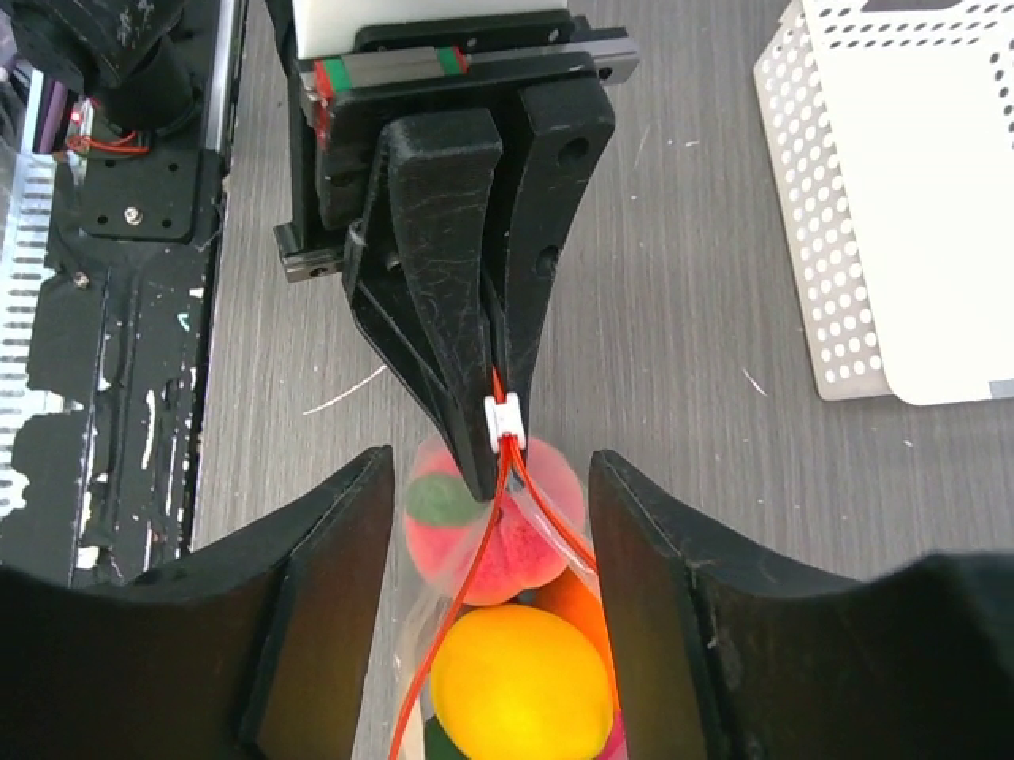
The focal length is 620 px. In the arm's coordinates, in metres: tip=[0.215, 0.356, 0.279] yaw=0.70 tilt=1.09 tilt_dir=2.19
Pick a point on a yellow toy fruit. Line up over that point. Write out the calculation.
Yellow toy fruit: pixel (518, 681)
Where the gripper would land: (470, 474)
Offset right in the picture ≈ 0.028 m
Offset up in the picture ≈ -0.077 m
Picture right, in the arm's axes = (cos(yaw), sin(yaw)) = (cos(0.70), sin(0.70)) = (0.765, 0.644)
Picture up, in the arm's axes = (-sin(yaw), cos(yaw)) = (-0.644, 0.765)
Move = offset right × picture right + offset up × picture up = 0.028 × (0.765, 0.644) + (-0.077) × (-0.644, 0.765) = (0.071, -0.041) m
New position = tip + move = (0.215, 0.356) + (0.071, -0.041) = (0.286, 0.315) m
Length of the move = √(0.071² + (-0.041)²) = 0.082 m
Lined up before moving (within 0.02 m)? 0.082 ≥ 0.02, so no
